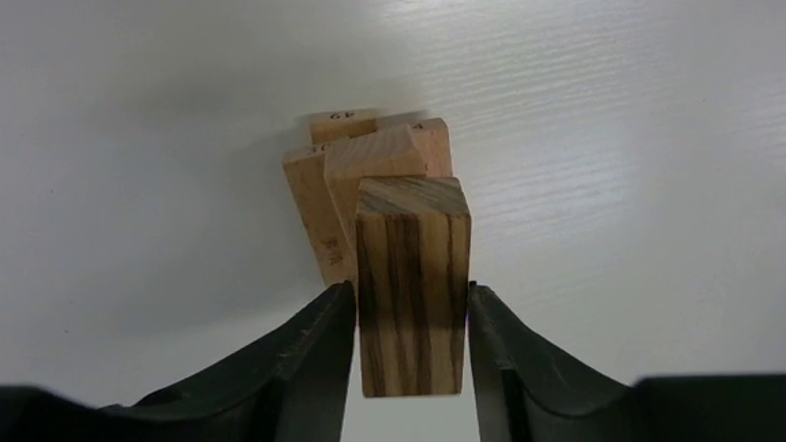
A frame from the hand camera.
Along the gripper's pointing direction, the darker striped wooden block at (414, 218) lies ahead of the fingertips by 0.6 centimeters.
The lateral offset of the darker striped wooden block at (414, 218) from the gripper fingertips is 0.2 centimeters right.
